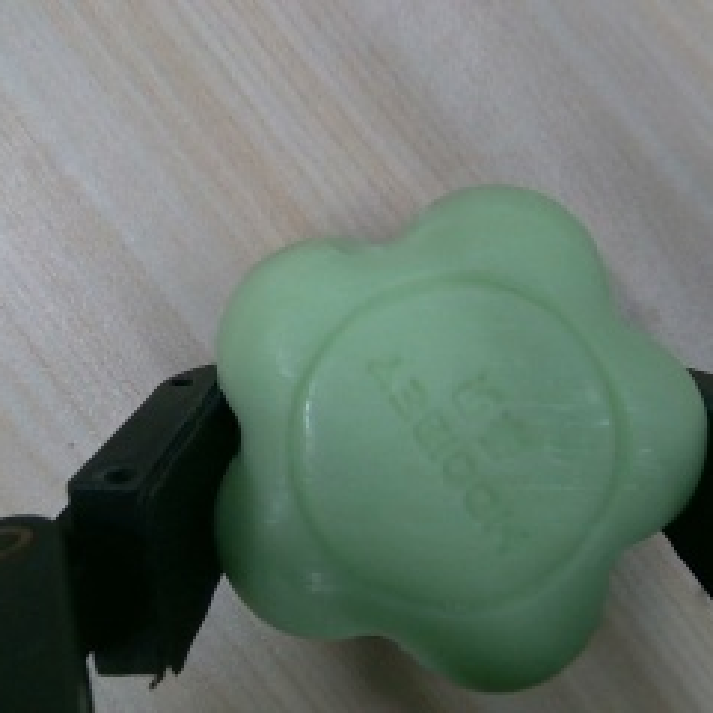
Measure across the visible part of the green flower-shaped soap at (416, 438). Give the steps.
Real size ≈ 5.4 cm
Endpoints: (245, 438), (702, 438)
Apparent size = 702 − 245 = 457 px
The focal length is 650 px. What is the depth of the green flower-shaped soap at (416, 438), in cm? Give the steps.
Depth = focal length × real size / apparent size = 650 × 5.4 / 457 = 7.7 cm
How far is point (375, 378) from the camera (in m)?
0.070
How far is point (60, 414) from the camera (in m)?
0.112
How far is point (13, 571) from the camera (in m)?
0.060
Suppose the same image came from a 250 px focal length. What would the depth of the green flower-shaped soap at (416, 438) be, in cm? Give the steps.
Depth = focal length × real size / apparent size = 250 × 5.4 / 457 = 3.0 cm
